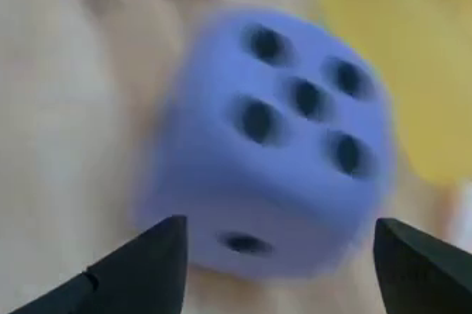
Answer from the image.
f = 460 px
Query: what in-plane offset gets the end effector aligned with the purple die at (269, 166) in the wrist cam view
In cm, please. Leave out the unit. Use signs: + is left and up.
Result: [+0.2, +0.5]
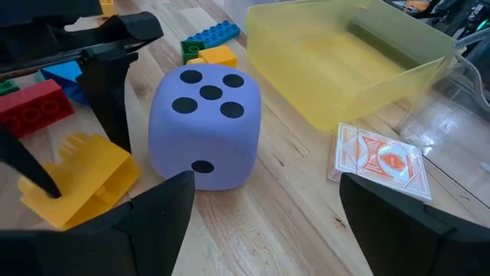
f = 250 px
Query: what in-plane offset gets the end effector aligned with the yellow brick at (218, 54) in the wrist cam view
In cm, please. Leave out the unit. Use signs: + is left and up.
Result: [+4.4, +4.4]
